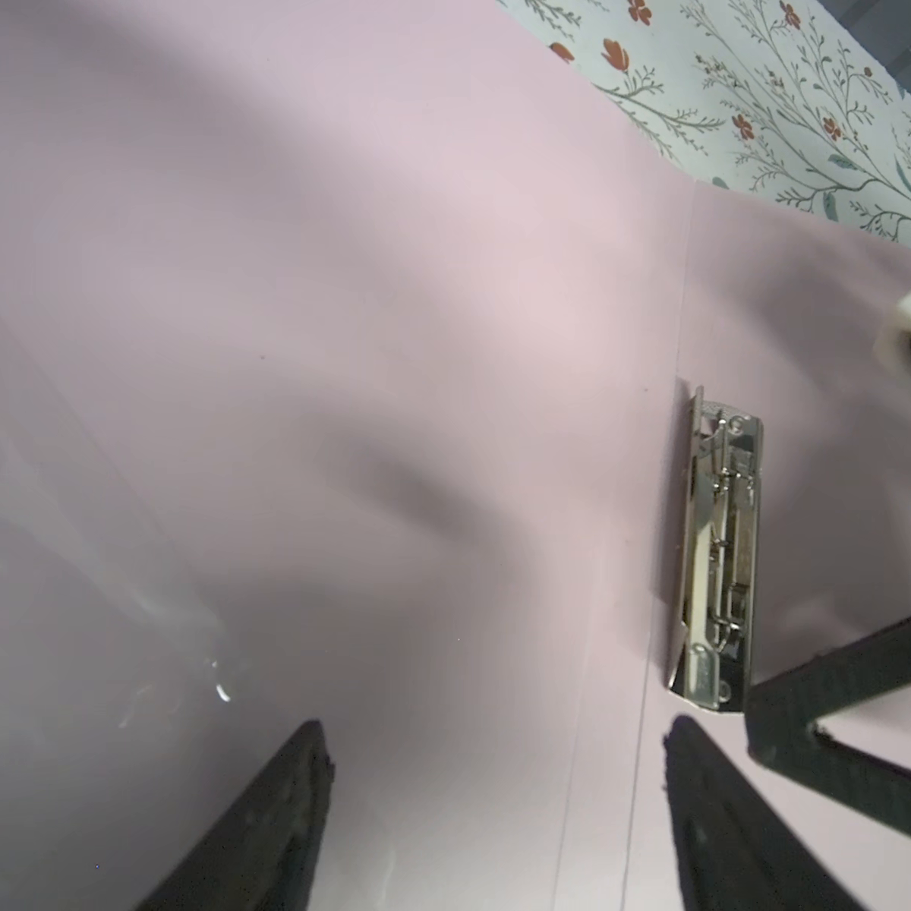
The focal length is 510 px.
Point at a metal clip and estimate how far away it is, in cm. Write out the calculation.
Pixel: (704, 662)
Opposite edges: (705, 708), (731, 407)
Span in the image = √((731 − 705)² + (708 − 407)²) = 302 px
Real span ≈ 9.7 cm
Distance = focal length × real span / span in the image = 510 × 9.7 / 302 = 16.4 cm
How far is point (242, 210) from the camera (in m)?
0.14
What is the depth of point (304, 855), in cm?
8.3
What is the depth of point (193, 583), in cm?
11.2
